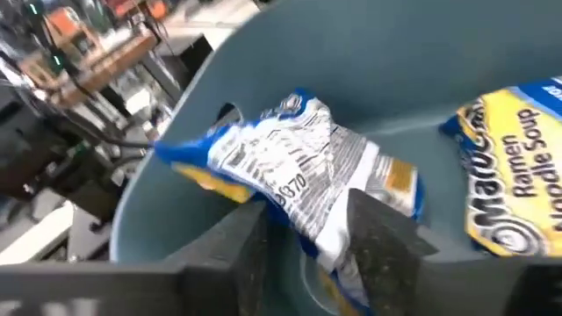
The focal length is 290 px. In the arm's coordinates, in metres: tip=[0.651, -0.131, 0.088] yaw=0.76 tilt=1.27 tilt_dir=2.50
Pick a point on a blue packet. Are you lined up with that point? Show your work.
Blue packet: at (293, 171)
Where the gripper would land if lowered straight down: (307, 206)
Gap right in the picture ≈ 0.001 m
Gap up in the picture ≈ 0.007 m
Picture right, in the arm's axes = (cos(yaw), sin(yaw)) = (cos(0.76), sin(0.76)) = (0.725, 0.689)
Picture up, in the arm's axes = (-sin(yaw), cos(yaw)) = (-0.689, 0.725)
Move = gap right * picture right + gap up * picture up = 0.001 * (0.725, 0.689) + 0.007 * (-0.689, 0.725) = (-0.004, 0.006) m
New position = tip + move = (0.651, -0.131) + (-0.004, 0.006) = (0.647, -0.125) m
Distance to move = sqrt((-0.004)^2 + 0.006^2) = 0.007 m
Lined up (within 0.02 m)? 0.007 < 0.02, so yes
